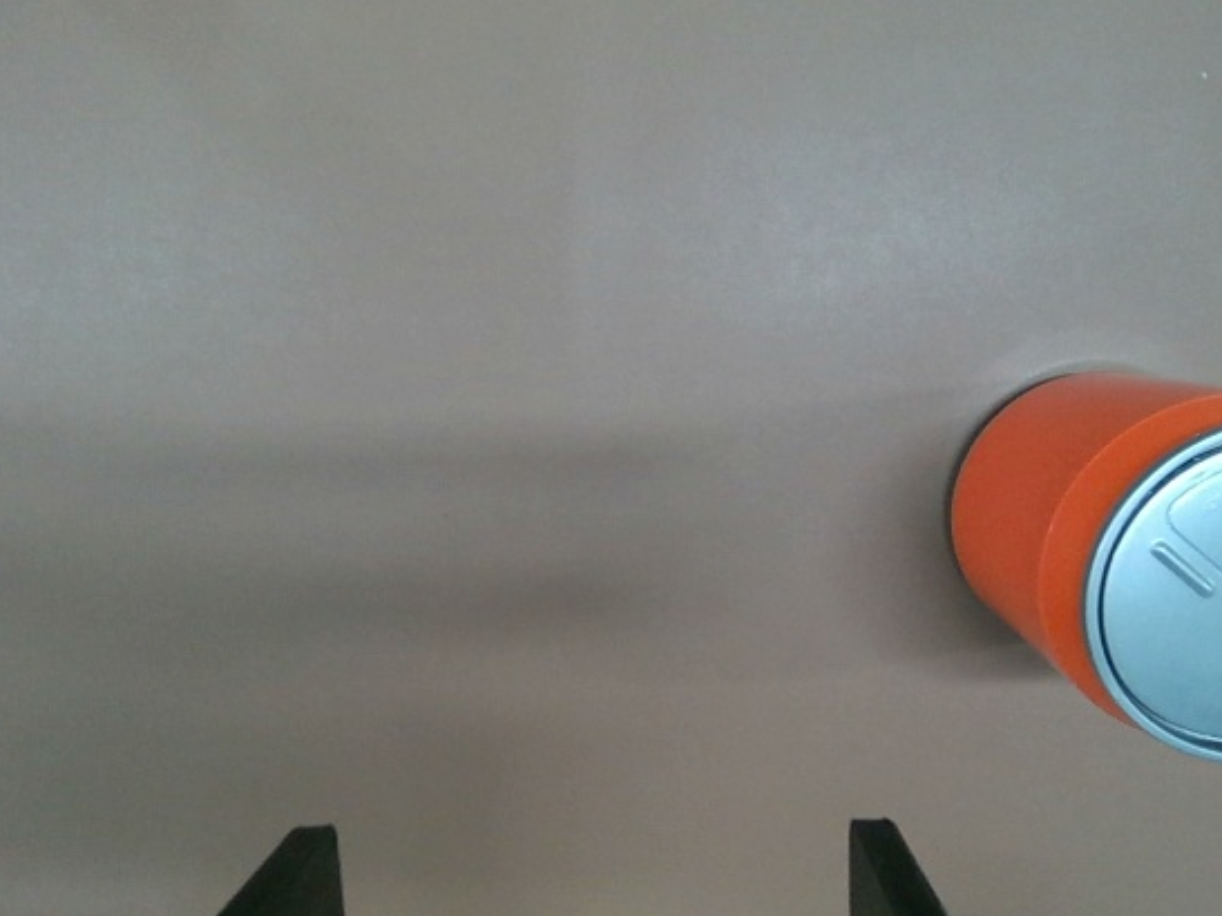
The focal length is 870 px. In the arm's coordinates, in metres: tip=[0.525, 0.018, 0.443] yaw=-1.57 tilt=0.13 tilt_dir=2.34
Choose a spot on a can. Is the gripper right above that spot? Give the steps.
Can: at (1156, 528)
Spot straight below the gripper: (692, 473)
Gap right in the picture ~ 0.220 m
Gap up in the picture ~ 0.006 m (as if seen from straight overhead; perspective puts the point's pixel below the landing spot)
Picture right, in the arm's axes = (cos(yaw), sin(yaw)) = (cos(-1.57), sin(-1.57)) = (0.001, -1.000)
Picture up, in the arm's axes = (-sin(yaw), cos(yaw)) = (1.000, 0.001)
Move = gap right * picture right + gap up * picture up = 0.220 * (0.001, -1.000) + 0.006 * (1.000, 0.001) = (0.006, -0.220) m
New position = tip + move = (0.525, 0.018) + (0.006, -0.220) = (0.531, -0.202) m
Distance to move = sqrt(0.006**2 + (-0.220)**2) = 0.220 m
Lined up (within 0.02 m)? 0.220 >= 0.02, so no
